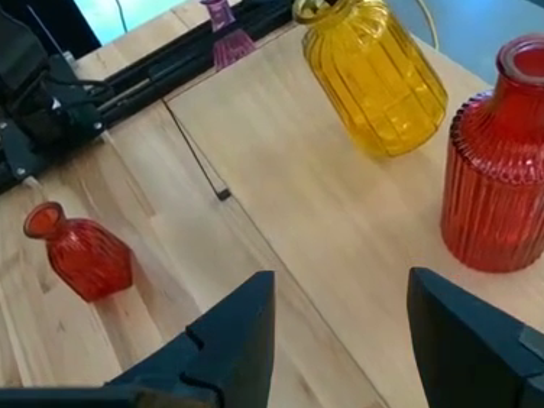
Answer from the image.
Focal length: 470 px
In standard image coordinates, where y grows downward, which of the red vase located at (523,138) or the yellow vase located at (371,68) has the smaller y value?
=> the yellow vase
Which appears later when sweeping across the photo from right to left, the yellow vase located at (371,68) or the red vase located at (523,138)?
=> the yellow vase
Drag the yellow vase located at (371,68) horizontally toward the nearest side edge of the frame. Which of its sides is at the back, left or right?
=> left
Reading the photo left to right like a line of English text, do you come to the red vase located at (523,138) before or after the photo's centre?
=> after
